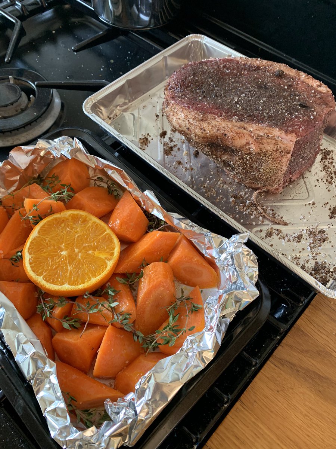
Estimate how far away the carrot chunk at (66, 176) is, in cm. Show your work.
Edge pixels: (43, 180), (89, 180)
Real size: about 4.4 cm
Size in the image = 89 - 43 = 46 px
Focal length: about 380 px
Depth = focal length * real size / size in the image = 380 * 4.4 / 46 = 36.3 cm
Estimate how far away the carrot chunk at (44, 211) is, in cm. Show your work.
Edge pixels: (24, 209), (66, 209)
Real size: about 3.5 cm
Size in the image = 66 - 24 = 42 px
Depth = focal length * real size / size in the image = 380 * 3.5 / 42 = 31.7 cm
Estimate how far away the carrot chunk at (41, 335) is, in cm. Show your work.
Edge pixels: (28, 318), (54, 360)
Real size: about 3.8 cm
Size in the image = sqrt((54 - 28)^2 + (360 - 318)^2) = 49 px
Depth = focal length * real size / size in the image = 380 * 3.8 / 49 = 29.5 cm
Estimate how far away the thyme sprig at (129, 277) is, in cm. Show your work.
Edge pixels: (116, 279), (143, 271)
Real size: about 2.3 cm
Size in the image = sqrt((143 - 116)^2 + (279 - 271)^2) = 28 px
Depth = focal length * real size / size in the image = 380 * 2.3 / 28 = 31.2 cm
